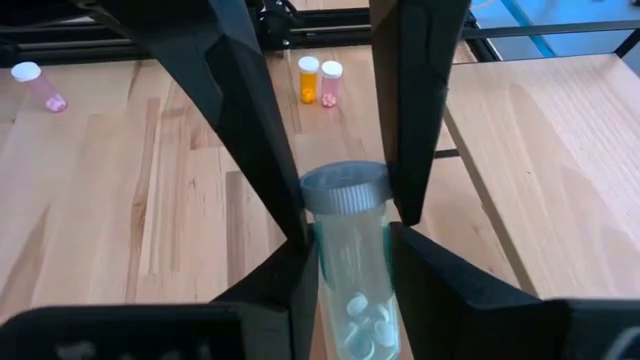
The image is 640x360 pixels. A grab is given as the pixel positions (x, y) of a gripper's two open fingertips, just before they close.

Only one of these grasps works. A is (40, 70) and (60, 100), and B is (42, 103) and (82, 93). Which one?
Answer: A

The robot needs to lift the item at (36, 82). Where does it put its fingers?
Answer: [[22, 108], [61, 70]]

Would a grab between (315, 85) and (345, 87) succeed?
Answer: Yes

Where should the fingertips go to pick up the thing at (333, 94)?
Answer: [[313, 83], [347, 87]]

